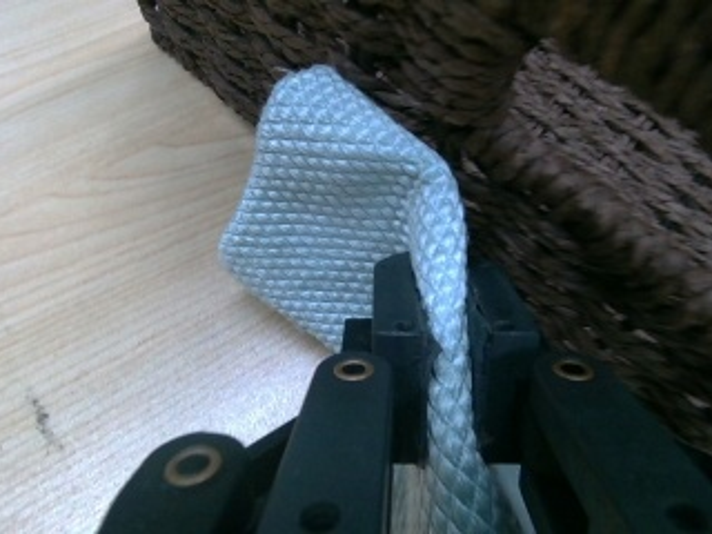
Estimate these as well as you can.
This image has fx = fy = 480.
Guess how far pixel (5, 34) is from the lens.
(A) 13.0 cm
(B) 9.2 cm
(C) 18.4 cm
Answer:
C
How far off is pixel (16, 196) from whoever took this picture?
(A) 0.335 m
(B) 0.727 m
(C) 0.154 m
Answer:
C
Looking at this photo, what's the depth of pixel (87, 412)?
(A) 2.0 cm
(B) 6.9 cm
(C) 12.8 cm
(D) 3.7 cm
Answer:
C
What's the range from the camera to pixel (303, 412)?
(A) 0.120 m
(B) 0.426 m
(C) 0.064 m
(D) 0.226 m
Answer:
C
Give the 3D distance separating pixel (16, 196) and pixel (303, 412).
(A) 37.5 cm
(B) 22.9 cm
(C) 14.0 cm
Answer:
C
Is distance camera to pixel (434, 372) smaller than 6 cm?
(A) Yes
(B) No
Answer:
B
